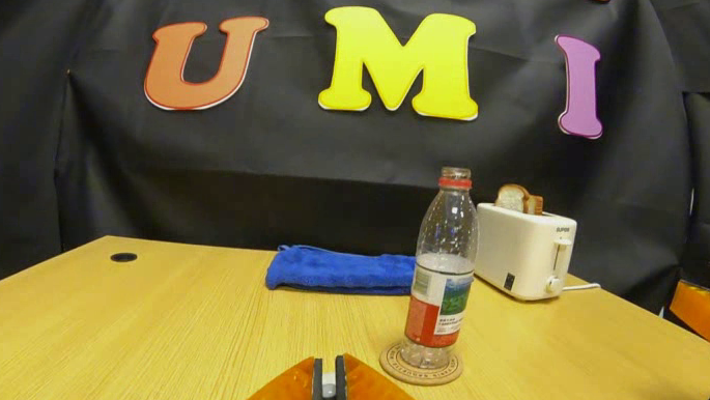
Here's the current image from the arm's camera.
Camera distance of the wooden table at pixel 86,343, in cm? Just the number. 21.8
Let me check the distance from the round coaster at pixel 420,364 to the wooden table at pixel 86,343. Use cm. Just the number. 34.1
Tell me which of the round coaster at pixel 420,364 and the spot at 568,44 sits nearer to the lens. round coaster at pixel 420,364
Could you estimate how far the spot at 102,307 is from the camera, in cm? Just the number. 29.9
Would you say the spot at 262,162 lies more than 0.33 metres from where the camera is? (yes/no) Yes.
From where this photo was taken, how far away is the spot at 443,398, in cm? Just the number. 23.3
